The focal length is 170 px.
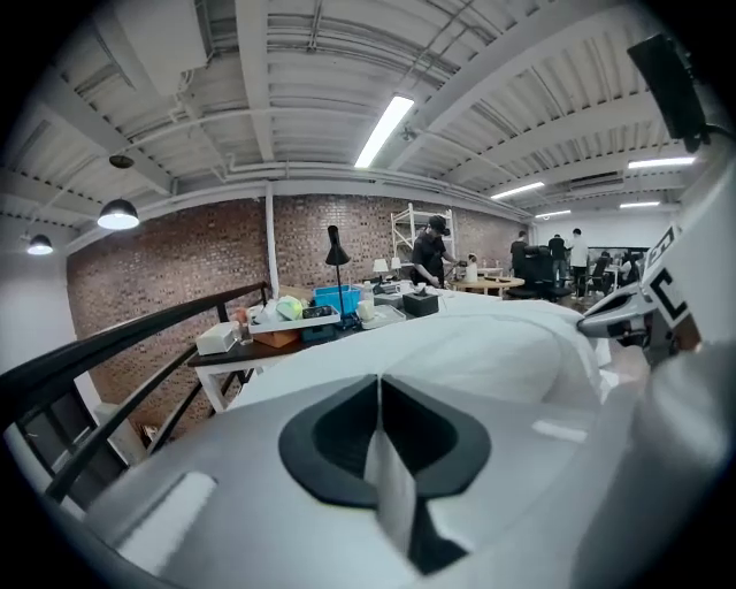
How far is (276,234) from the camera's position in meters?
2.507

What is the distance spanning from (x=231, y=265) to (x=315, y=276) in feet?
4.527

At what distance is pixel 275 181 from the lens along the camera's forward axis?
236.4cm

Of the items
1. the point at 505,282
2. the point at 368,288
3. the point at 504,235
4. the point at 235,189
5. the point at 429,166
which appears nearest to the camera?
the point at 368,288

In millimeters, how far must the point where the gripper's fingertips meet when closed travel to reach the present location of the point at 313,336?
675

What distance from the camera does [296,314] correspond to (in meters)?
0.703

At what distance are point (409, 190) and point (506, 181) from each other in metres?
2.714

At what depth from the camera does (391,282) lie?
2604 mm

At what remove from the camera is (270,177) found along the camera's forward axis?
233.6 centimetres

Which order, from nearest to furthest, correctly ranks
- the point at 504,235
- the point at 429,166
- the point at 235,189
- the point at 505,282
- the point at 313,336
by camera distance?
the point at 313,336
the point at 505,282
the point at 235,189
the point at 429,166
the point at 504,235

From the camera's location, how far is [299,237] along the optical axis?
2.645 m

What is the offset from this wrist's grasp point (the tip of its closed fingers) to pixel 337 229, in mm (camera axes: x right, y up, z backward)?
(-165, 322, -626)

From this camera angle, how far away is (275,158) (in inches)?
85.59

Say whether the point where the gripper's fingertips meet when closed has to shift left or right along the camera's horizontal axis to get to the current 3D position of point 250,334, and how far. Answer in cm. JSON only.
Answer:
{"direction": "left", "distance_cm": 60.9}

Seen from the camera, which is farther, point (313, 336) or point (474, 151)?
point (474, 151)

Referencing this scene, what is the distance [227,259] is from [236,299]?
2.150ft

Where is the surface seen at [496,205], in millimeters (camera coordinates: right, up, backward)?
(3397, 2356, -3945)

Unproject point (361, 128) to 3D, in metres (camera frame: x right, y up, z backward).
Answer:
(-0.158, 2.235, -1.879)

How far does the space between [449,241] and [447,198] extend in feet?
4.300

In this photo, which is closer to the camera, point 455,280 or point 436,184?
point 455,280

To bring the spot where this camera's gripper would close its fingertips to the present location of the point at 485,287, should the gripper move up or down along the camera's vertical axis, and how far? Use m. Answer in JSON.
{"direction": "up", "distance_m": 0.091}

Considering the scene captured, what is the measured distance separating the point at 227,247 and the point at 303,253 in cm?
124.7

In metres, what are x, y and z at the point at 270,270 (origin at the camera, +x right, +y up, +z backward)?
(-1.546, 0.296, -2.406)

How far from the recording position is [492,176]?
3214 mm

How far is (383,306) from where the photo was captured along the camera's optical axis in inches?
44.22

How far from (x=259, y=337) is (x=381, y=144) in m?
2.100

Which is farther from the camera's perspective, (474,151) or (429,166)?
(429,166)
